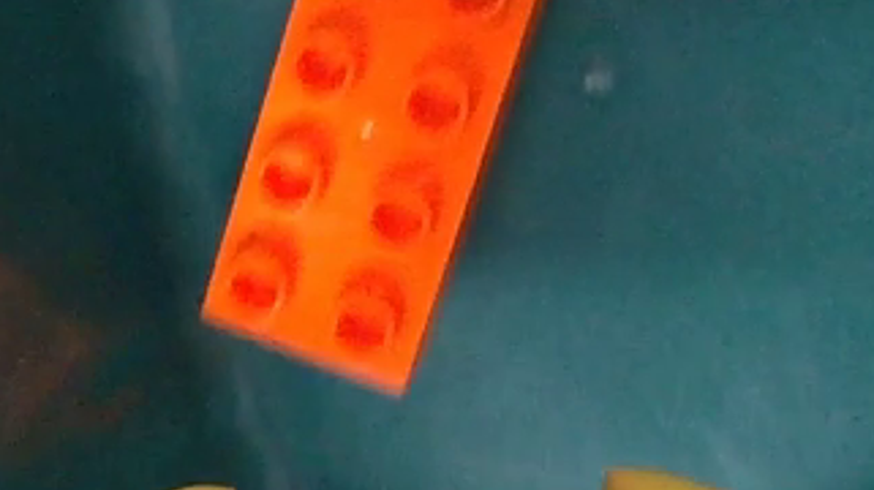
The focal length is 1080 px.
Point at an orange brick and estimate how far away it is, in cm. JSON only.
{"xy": [417, 6], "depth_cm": 14.4}
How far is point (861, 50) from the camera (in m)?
0.15
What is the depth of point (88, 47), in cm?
16.3
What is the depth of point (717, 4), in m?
0.15
